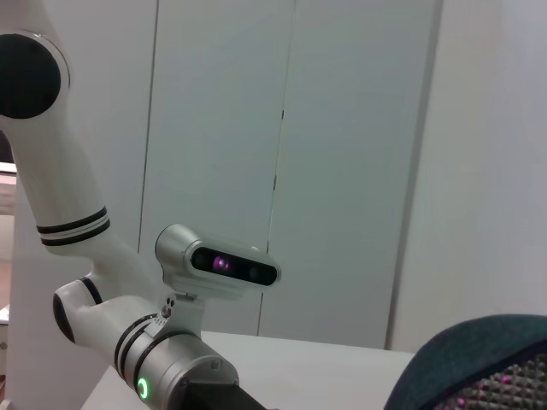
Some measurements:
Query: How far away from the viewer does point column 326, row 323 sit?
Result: The depth is 1449 millimeters.
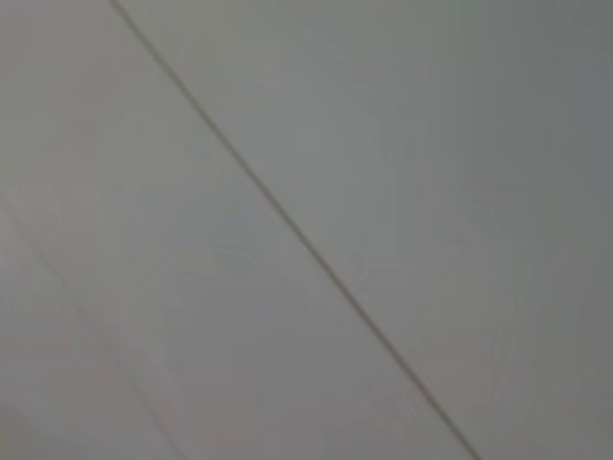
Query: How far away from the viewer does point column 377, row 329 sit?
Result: The depth is 483 millimeters.
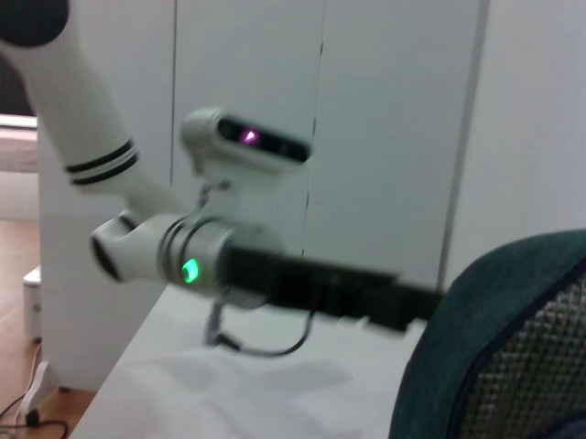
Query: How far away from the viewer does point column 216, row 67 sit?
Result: The depth is 1361 millimeters.
